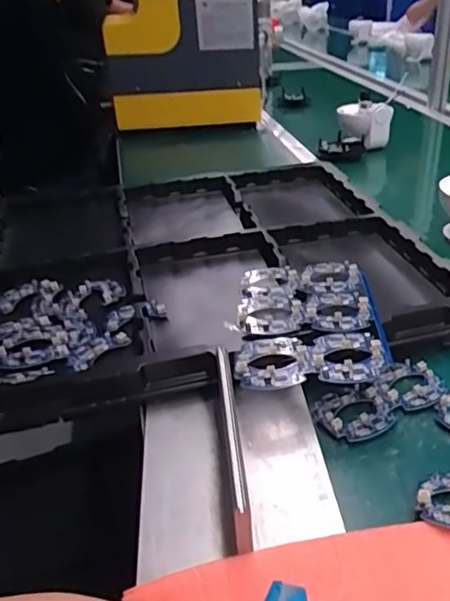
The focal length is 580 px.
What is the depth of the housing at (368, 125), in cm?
122.5
